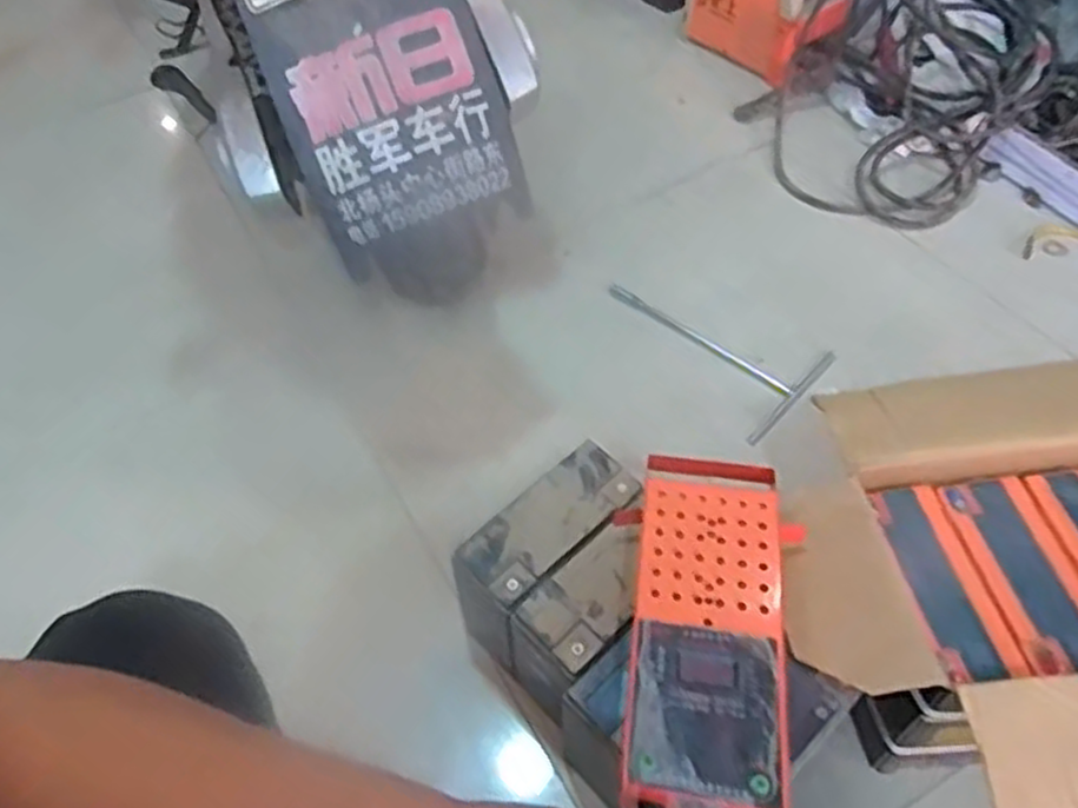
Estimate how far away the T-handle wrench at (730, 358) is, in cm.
113.4
